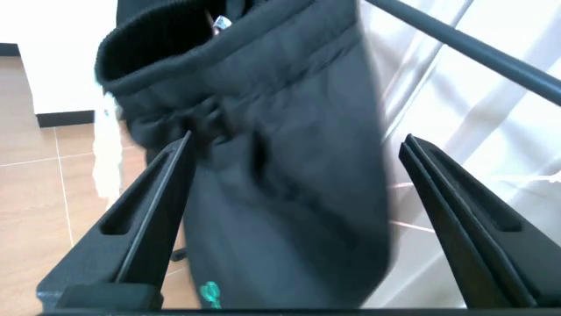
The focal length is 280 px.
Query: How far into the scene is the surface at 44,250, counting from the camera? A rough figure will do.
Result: 1.1 meters.
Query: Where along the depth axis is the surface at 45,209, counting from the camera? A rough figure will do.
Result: 1.2 meters.
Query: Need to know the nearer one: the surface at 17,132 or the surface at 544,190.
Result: The surface at 544,190.
